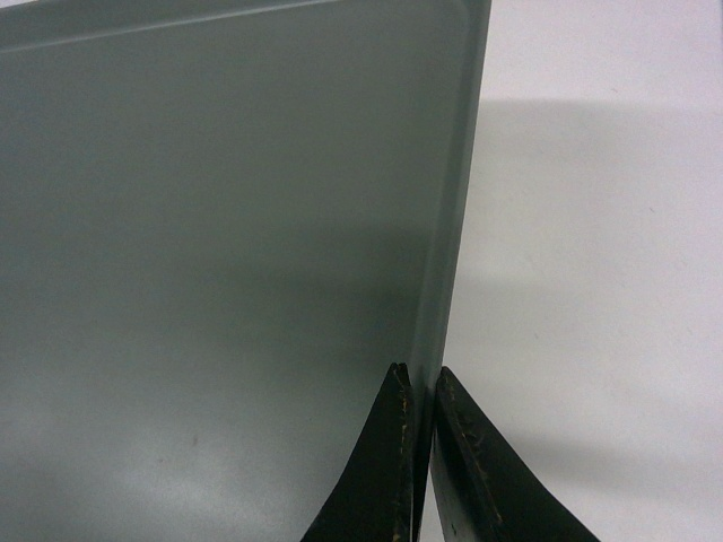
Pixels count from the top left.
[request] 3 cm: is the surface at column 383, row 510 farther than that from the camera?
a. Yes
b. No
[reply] a
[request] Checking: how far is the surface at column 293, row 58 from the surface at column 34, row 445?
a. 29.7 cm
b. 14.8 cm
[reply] b
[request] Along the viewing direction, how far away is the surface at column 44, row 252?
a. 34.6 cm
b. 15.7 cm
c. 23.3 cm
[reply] b
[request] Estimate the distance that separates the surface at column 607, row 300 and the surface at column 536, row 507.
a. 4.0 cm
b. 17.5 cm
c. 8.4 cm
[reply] b
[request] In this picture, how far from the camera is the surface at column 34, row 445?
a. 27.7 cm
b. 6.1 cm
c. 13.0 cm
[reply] c
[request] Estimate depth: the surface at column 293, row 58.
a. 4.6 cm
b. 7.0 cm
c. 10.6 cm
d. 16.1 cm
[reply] d
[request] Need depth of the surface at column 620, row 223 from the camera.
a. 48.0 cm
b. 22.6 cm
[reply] b
